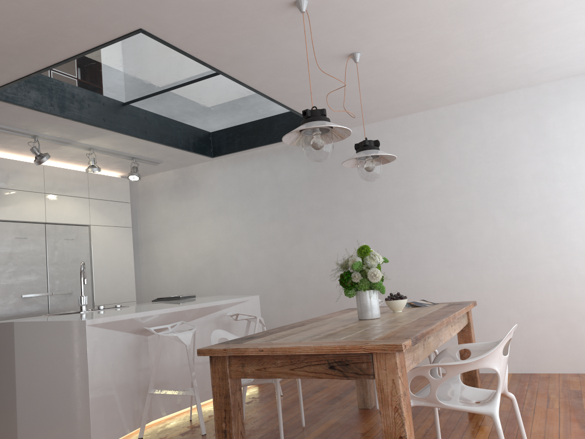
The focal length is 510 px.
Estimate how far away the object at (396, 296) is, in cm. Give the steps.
Endpoints: (384, 299), (407, 297)
Real size ≈ 14.5 cm
Size in the image = √((407 - 384)² + (299 - 297)²) = 23 px
Depth = focal length · real size / size in the image = 510 · 14.5 / 23 = 321.5 cm
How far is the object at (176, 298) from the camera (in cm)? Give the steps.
Endpoints: (151, 300), (195, 298)
Real size ≈ 43.4 cm
Size in the image = √((195 - 151)² + (300 - 298)²) = 44 px
Depth = focal length · real size / size in the image = 510 · 43.4 / 44 = 503.0 cm
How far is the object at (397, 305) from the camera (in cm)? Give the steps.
Endpoints: (385, 302), (407, 301)
Real size ≈ 14.2 cm
Size in the image = √((407 - 385)² + (302 - 301)²) = 22 px
Depth = focal length · real size / size in the image = 510 · 14.2 / 22 = 329.2 cm
